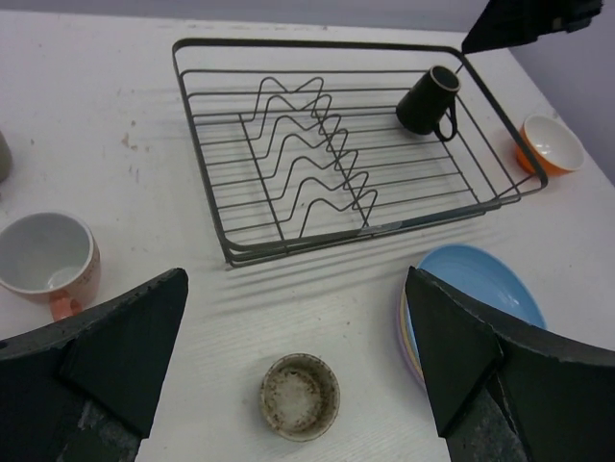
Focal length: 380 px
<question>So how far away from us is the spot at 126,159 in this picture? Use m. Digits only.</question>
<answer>0.428</answer>
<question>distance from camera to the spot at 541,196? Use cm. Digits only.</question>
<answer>61.4</answer>
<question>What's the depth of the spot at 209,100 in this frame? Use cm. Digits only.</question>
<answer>50.3</answer>
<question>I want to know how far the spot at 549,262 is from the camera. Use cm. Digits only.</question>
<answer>54.7</answer>
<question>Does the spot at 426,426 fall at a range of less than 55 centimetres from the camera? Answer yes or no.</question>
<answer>yes</answer>
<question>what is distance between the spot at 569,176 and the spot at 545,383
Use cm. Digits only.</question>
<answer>73.9</answer>
